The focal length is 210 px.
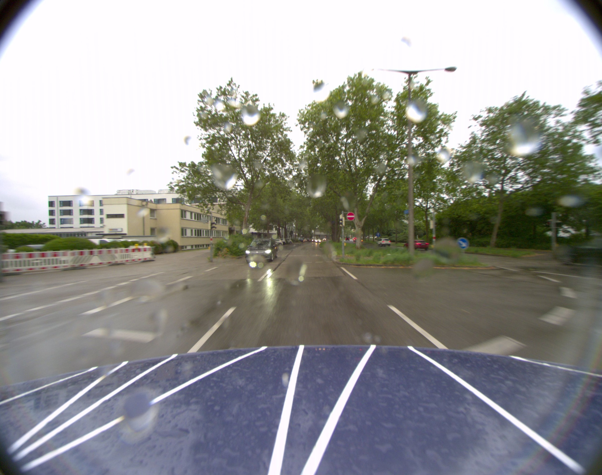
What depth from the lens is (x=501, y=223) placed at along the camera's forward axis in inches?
990

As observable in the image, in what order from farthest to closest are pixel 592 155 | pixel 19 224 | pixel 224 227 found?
1. pixel 19 224
2. pixel 224 227
3. pixel 592 155

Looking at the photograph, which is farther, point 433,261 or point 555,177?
point 555,177

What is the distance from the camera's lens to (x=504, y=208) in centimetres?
2353

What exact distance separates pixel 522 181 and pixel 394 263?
19.4 meters

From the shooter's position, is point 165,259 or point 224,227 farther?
point 224,227

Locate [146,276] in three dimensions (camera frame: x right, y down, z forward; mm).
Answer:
(-7880, 1837, 10712)

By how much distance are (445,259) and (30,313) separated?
16214mm

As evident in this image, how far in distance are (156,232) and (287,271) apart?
99.8ft

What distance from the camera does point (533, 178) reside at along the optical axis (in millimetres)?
20107

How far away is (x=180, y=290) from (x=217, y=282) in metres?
1.40

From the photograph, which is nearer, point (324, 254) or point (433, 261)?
point (433, 261)

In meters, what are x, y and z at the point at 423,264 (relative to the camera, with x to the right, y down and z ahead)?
(6.35, 1.31, 11.09)

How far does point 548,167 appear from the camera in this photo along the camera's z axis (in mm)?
17730

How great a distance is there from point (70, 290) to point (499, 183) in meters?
28.9

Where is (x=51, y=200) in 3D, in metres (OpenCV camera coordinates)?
(-87.33, -13.57, 73.80)

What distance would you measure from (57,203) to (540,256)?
393ft

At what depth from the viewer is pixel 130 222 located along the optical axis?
27.3m

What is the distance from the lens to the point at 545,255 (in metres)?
17.4

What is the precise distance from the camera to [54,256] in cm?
1116

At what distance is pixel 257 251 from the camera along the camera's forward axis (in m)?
13.7

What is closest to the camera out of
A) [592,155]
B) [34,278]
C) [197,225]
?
[34,278]

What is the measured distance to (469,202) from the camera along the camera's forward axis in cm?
2533
